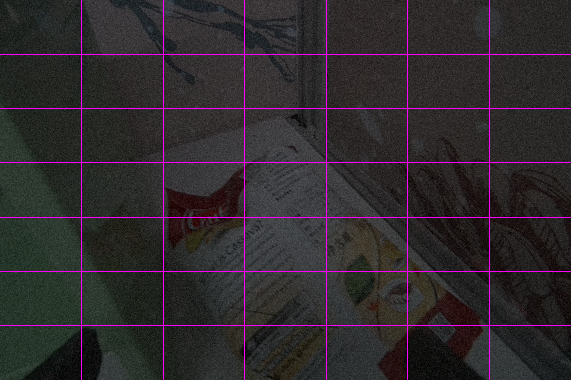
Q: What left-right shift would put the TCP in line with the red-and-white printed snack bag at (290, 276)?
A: right 1.3 in
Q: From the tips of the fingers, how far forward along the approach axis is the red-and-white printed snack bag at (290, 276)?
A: approx. 4.7 in
